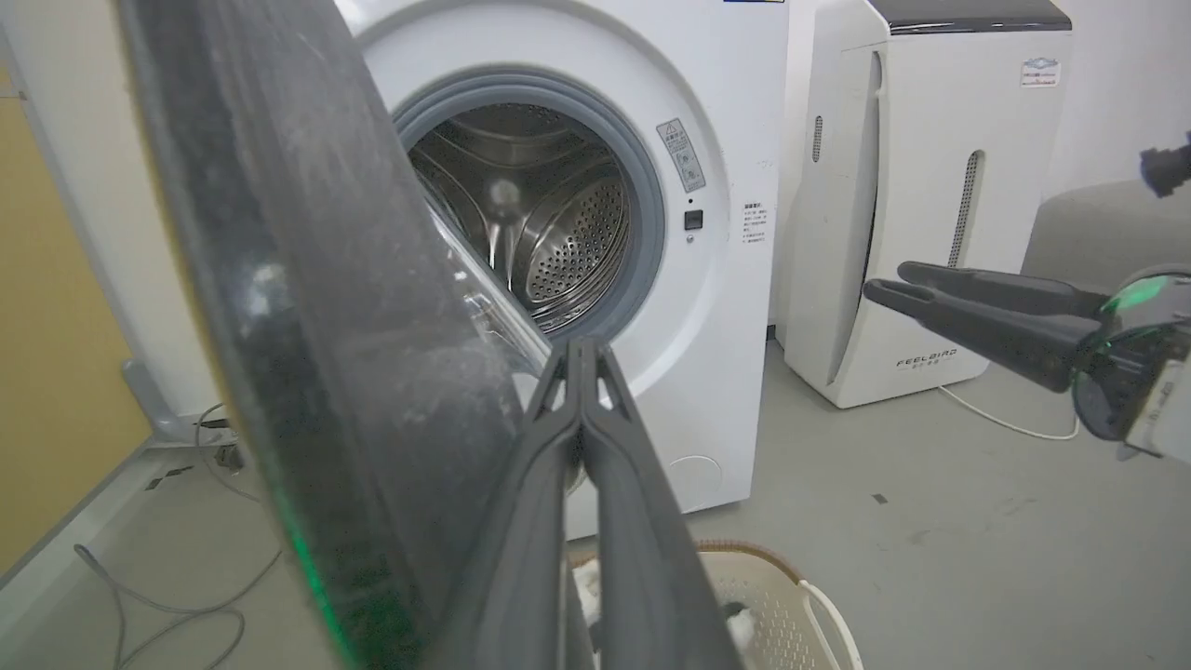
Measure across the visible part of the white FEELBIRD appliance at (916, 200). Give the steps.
Physical size ≈ 41.6 cm
Edges: (799, 184), (1034, 216)
Apparent size = √((1034 - 799)² + (216 - 184)²) = 237 px
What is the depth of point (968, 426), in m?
0.845
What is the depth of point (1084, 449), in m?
0.754
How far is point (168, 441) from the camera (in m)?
0.970
